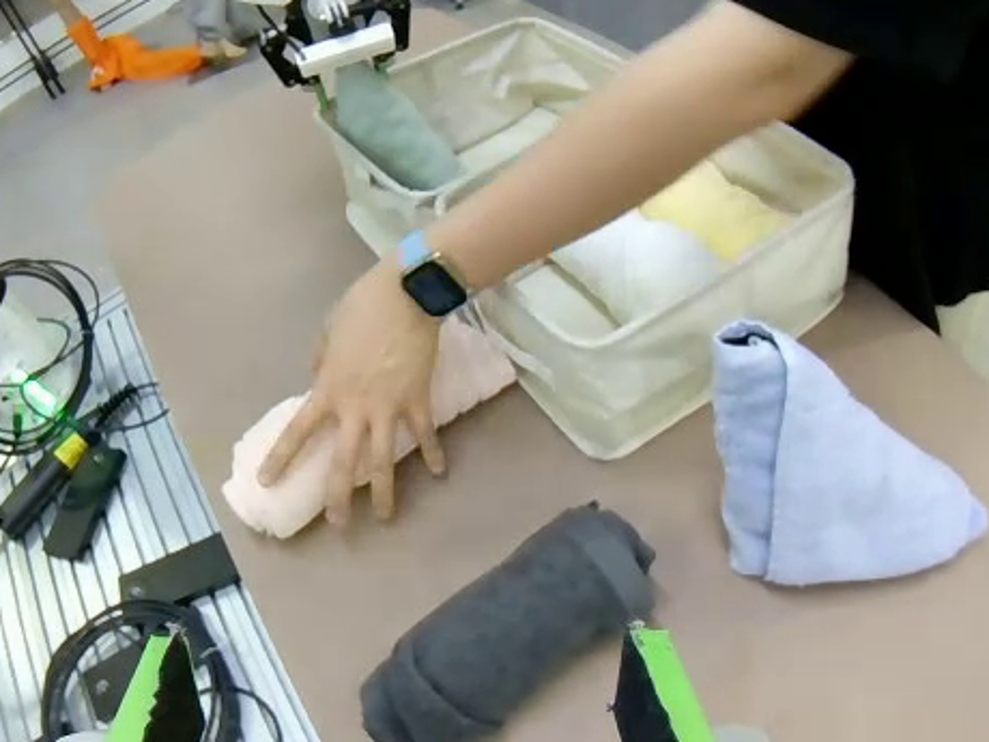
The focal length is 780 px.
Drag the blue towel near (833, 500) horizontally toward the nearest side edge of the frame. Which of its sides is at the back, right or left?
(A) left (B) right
(A)
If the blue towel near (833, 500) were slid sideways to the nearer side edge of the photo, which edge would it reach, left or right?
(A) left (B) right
(B)
